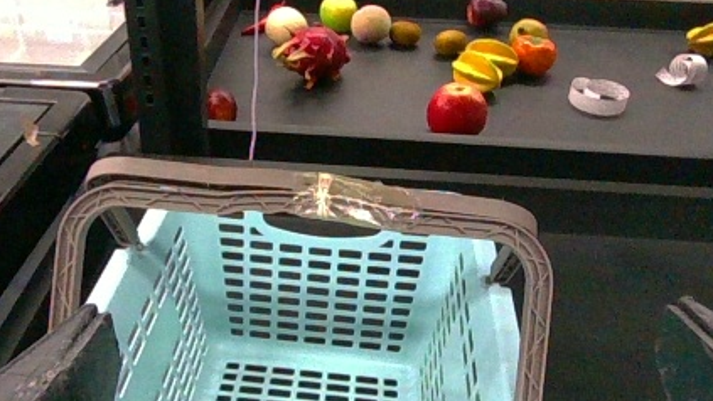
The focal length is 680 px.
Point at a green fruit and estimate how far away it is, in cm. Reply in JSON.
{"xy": [337, 7], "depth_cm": 149.9}
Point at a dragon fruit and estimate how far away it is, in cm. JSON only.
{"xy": [314, 51], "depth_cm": 123.7}
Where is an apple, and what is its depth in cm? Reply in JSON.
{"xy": [457, 110], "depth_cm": 109.8}
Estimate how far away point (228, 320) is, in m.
0.67
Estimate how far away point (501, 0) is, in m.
1.58
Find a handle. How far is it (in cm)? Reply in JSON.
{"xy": [120, 184], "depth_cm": 37.9}
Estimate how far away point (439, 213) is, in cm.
37.6
